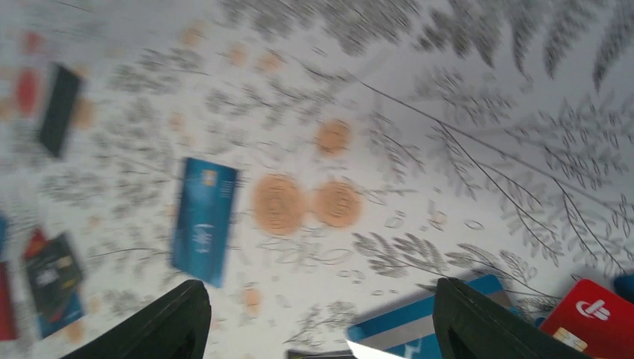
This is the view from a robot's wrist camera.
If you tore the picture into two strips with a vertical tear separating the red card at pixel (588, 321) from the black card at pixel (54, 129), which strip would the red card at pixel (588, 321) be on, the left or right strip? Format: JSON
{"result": "right"}
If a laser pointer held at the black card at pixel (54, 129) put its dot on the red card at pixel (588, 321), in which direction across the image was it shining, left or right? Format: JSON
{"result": "right"}
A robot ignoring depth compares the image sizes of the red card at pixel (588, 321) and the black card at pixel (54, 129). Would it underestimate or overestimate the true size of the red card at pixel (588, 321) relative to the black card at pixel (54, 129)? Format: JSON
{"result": "overestimate"}
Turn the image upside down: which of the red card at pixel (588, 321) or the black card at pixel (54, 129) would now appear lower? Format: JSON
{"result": "the black card"}
